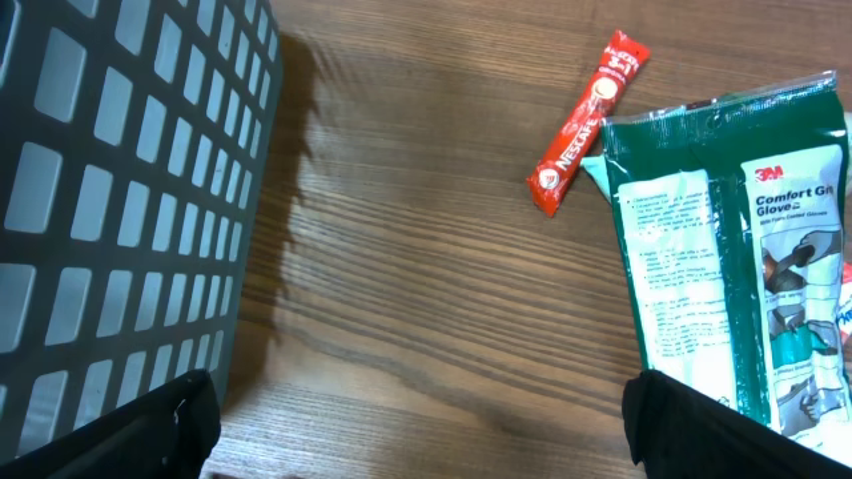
How far should the hand move laterally to line up with the bag near (726, 165), in centimetres? Write numbers in words.
right: nineteen centimetres
Which way to the red Nescafe stick sachet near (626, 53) from the tool tip, left or right?
right
As seen by the hand camera, should the hand move up or down to line up on the red Nescafe stick sachet?
up
How far ahead of the fingertips is the bag near (726, 165), measured along the gripper's pointing direction, in centimetres? Write numbers in words.
twenty centimetres
